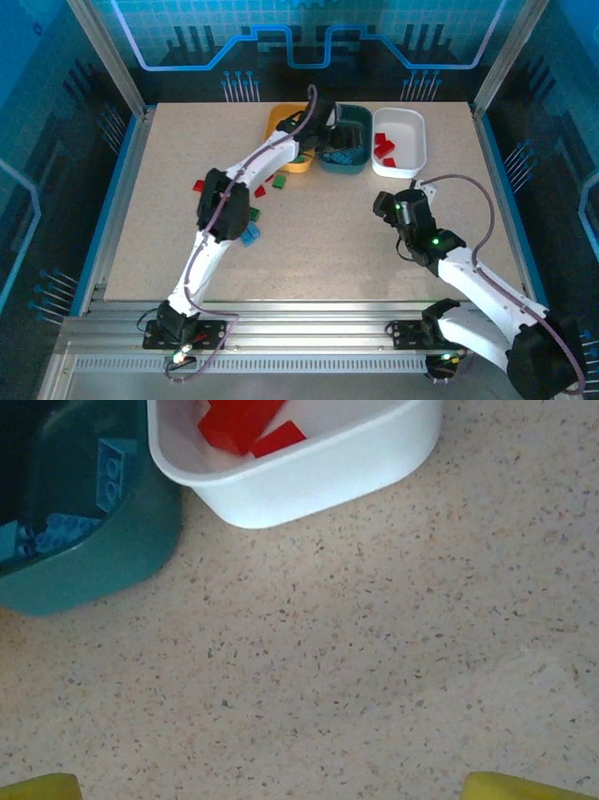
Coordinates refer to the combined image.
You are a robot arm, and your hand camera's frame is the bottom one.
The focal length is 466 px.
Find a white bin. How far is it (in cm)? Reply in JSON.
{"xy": [298, 465], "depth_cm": 22.3}
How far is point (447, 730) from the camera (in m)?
0.204
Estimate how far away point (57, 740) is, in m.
0.280
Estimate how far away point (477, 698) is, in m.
0.204
